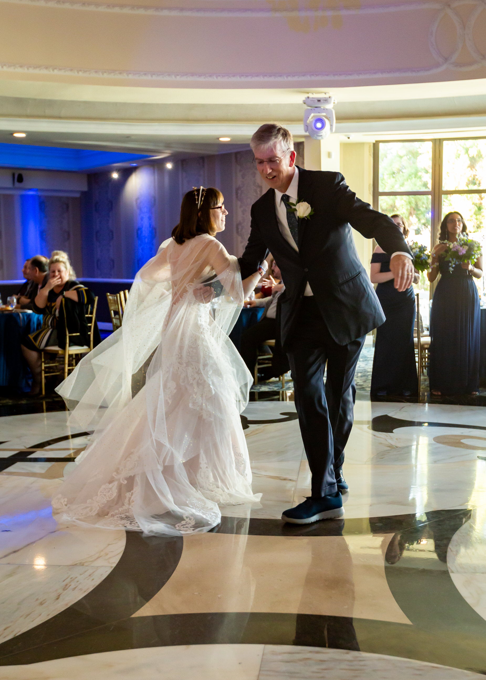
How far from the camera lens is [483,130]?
913cm

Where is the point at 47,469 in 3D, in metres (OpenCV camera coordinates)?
(-1.15, 0.76, 3.77)

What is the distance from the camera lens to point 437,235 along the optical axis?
9953mm

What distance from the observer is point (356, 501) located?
3.10m

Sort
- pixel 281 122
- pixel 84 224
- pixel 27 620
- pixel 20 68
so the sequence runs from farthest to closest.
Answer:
pixel 84 224, pixel 281 122, pixel 20 68, pixel 27 620

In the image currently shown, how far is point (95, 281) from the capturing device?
12820 mm

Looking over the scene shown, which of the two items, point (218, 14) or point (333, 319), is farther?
point (218, 14)

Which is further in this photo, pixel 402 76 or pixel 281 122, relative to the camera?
pixel 281 122

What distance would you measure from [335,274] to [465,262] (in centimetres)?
366

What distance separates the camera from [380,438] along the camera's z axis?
4.37 meters

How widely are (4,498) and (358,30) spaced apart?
17.4 ft

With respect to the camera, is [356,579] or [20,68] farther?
[20,68]

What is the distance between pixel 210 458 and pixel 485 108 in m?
6.93

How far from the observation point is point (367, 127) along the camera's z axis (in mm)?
8492

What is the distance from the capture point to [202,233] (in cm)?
317

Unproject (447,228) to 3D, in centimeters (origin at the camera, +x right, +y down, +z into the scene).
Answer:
(197, -108, 618)

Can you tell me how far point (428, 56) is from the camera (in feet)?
20.2

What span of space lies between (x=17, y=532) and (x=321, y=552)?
1.30 meters

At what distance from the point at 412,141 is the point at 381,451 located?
725 cm

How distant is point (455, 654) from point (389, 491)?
1462mm

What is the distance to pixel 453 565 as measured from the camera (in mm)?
2365

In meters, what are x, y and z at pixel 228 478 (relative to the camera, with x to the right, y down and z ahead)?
(-0.07, 0.67, 3.09)

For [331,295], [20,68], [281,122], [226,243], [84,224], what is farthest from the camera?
[84,224]
